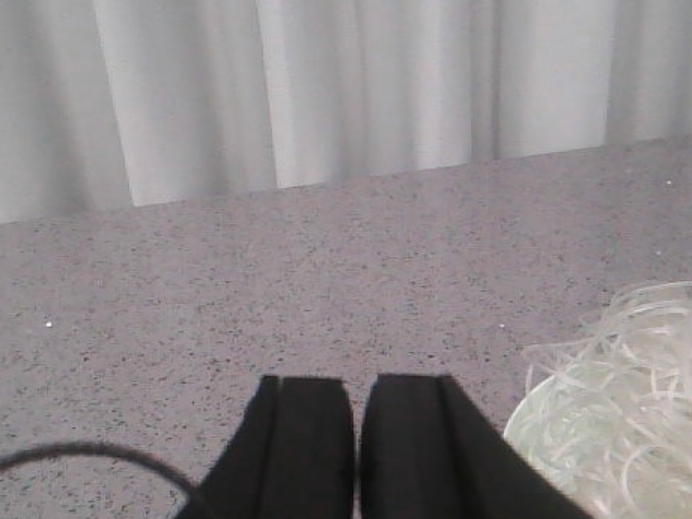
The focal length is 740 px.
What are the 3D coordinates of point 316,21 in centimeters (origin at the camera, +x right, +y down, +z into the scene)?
(-2.5, -20.1, 62.6)

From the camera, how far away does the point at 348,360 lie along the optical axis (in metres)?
0.43

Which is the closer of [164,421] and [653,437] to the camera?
[653,437]

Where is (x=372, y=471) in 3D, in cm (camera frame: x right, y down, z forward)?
(0.3, 2.7, 9.4)

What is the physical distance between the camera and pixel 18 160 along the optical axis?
2.110ft

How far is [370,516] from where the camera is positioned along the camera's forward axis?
8.6 centimetres

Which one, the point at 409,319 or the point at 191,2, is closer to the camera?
the point at 409,319

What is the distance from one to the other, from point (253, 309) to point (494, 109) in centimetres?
34.2

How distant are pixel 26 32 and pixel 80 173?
129 mm

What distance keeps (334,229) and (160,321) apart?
0.541 feet

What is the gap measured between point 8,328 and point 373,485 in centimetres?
46.1

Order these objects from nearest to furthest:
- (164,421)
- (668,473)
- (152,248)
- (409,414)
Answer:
(409,414) < (668,473) < (164,421) < (152,248)

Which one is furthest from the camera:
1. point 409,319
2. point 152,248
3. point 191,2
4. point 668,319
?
point 191,2

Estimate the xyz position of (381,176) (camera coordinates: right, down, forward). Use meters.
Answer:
(0.033, -0.076, 0.678)

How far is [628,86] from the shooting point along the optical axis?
2.282ft

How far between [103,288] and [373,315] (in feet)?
0.66

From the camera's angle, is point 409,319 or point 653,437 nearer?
point 653,437

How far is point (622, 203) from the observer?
1.943ft

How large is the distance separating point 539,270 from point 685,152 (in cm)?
26.8

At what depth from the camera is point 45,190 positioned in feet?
2.19

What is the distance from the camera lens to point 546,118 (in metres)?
0.68

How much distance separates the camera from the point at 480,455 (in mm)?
89

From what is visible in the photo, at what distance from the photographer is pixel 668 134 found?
71.0cm
